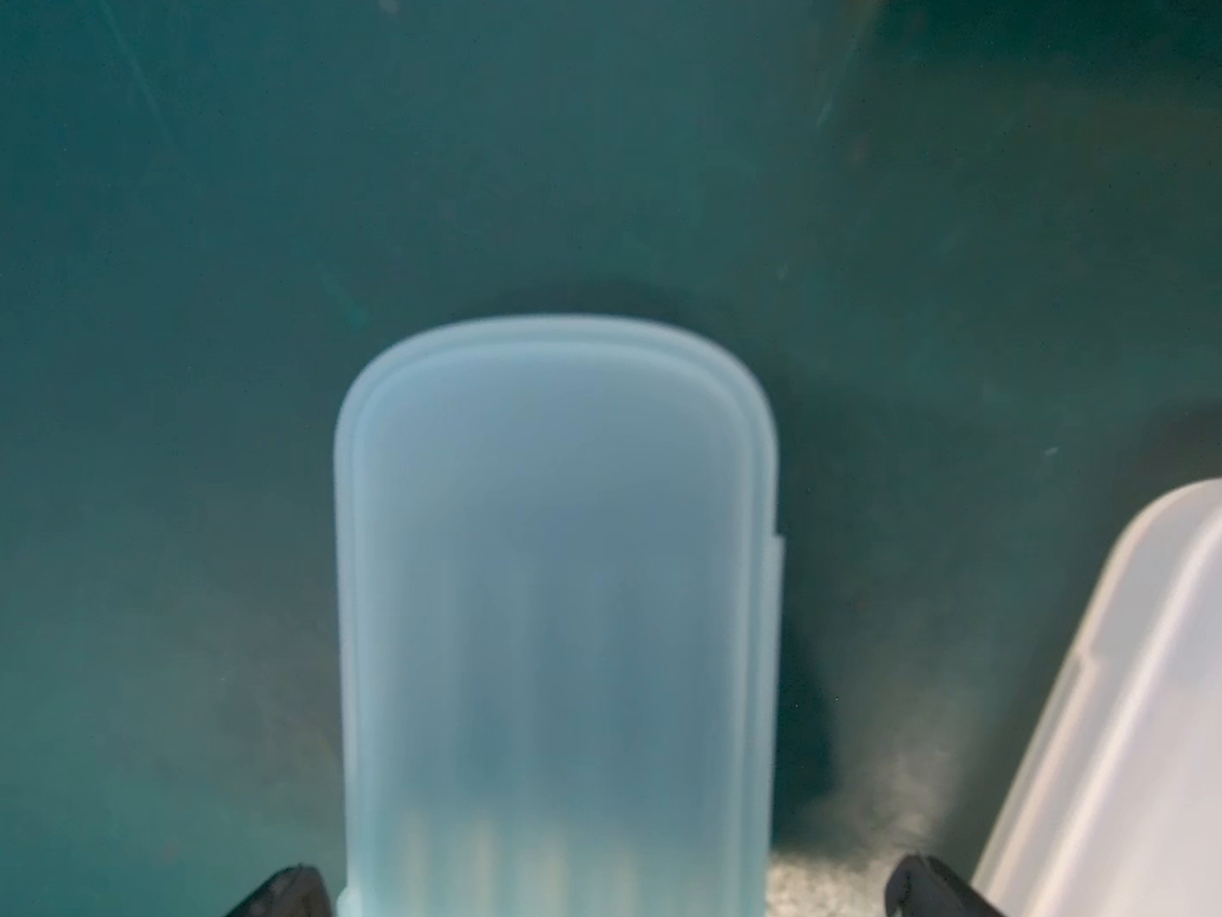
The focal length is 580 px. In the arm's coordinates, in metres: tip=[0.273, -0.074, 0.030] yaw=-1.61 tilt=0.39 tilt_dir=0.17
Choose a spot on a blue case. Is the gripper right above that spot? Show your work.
Blue case: pixel (557, 609)
Going straight down, the gripper lands at: (624, 796)
Gap right in the image ≈ -0.012 m
Gap up in the image ≈ 0.034 m
Image right, in the arm's axes = (cos(yaw), sin(yaw)) = (cos(-1.61), sin(-1.61)) = (-0.039, -0.999)
Image up, in the arm's axes = (-sin(yaw), cos(yaw)) = (0.999, -0.039)
Move = gap right * image right + gap up * image up = -0.012 * (-0.039, -0.999) + 0.034 * (0.999, -0.039) = (0.034, 0.011) m
New position = tip + move = (0.273, -0.074) + (0.034, 0.011) = (0.307, -0.063) m
Length of the move = sqrt(0.034^2 + 0.011^2) = 0.036 m
Lined up (within 0.02 m)? 0.036 >= 0.02, so no
